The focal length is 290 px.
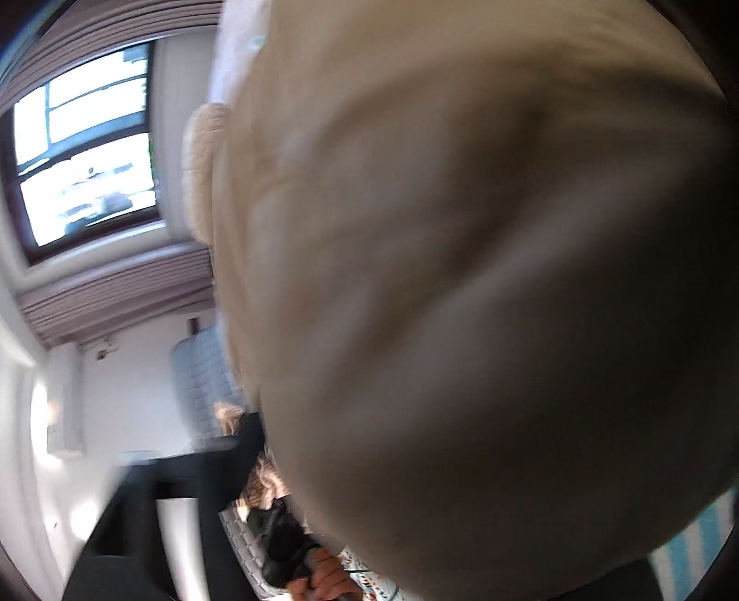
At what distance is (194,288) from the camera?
196.7 cm

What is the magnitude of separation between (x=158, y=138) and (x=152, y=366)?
1562mm

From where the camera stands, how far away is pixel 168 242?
1631 millimetres

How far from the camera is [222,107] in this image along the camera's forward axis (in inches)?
17.74

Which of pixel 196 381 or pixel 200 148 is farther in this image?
pixel 196 381

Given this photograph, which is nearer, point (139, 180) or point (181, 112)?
point (181, 112)

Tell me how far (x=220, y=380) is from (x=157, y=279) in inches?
36.98

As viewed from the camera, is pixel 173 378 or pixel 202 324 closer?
pixel 173 378

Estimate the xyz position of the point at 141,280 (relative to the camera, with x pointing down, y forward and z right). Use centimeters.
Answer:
(-25.0, 156.9, -157.9)

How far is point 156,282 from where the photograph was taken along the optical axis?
166.4 cm

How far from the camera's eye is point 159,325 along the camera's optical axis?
6.224 feet

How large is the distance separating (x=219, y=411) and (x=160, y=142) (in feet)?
5.099

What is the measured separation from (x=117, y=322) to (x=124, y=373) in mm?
442

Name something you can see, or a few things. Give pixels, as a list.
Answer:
- jacket [485,278]

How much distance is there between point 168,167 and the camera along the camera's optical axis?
49.89 inches

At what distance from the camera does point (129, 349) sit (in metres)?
1.668

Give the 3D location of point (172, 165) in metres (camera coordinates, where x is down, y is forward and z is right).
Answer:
(-0.923, 1.275, -1.168)

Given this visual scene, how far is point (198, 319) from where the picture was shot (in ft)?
6.701
